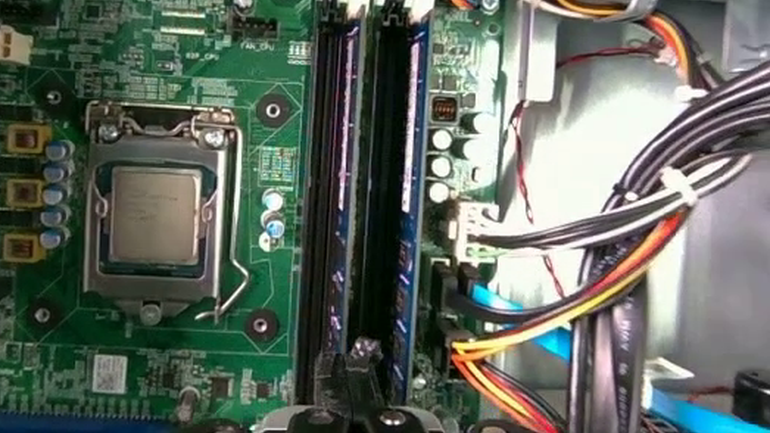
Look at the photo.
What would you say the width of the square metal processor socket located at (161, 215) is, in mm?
The square metal processor socket located at (161, 215): about 30 millimetres.

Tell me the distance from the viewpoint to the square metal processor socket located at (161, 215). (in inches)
It's roughly 7.7 inches from the lens.

